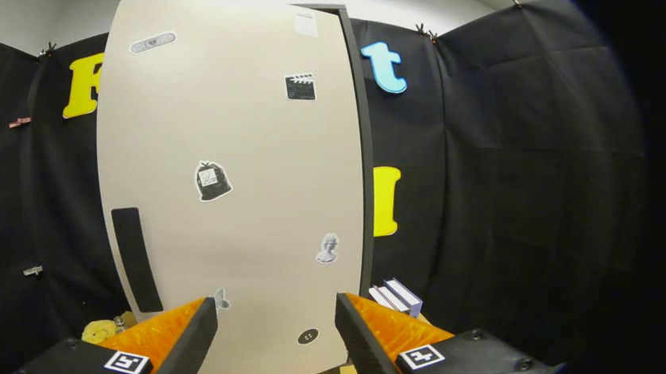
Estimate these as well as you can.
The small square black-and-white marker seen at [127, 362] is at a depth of 49 mm.
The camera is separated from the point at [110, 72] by 175 mm.
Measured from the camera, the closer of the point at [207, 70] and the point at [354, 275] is the point at [207, 70].
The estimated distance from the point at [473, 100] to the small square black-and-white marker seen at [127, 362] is 1173 mm.
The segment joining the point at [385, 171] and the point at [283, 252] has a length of 706 mm.
